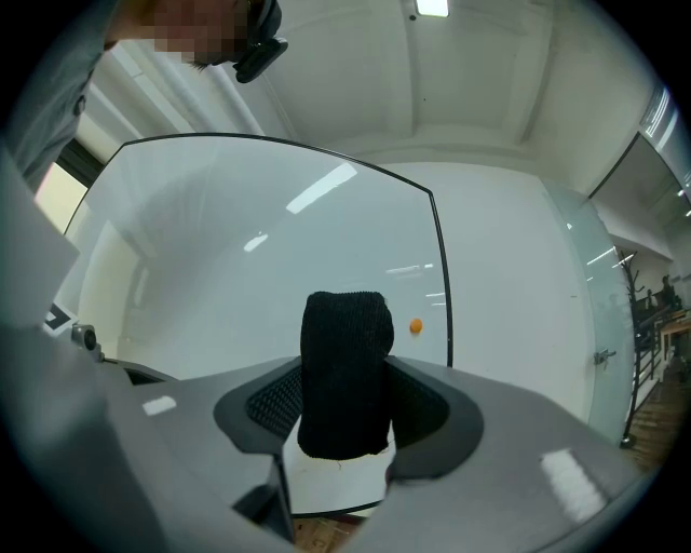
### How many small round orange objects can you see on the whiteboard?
Just one.

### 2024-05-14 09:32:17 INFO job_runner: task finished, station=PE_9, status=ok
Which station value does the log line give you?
The log line gives the station as PE_9.

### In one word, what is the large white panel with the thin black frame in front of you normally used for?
Writing

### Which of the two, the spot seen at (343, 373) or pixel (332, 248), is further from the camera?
pixel (332, 248)

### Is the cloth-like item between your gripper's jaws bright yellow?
No, it's black.

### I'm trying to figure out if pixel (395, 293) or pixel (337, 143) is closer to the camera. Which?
pixel (395, 293)

